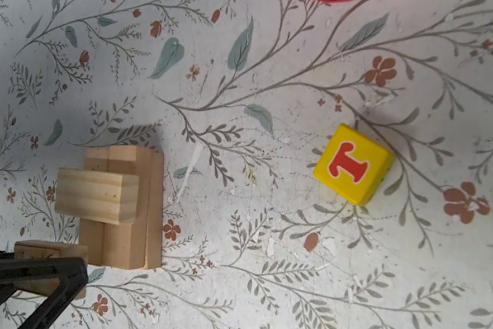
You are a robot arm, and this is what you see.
The camera is staying still. Which way should the yellow cube near 354,164 move so it's centred from side to side in the photo?
left
Is the yellow cube near 354,164 more than 72 millimetres in width? True or false?
false
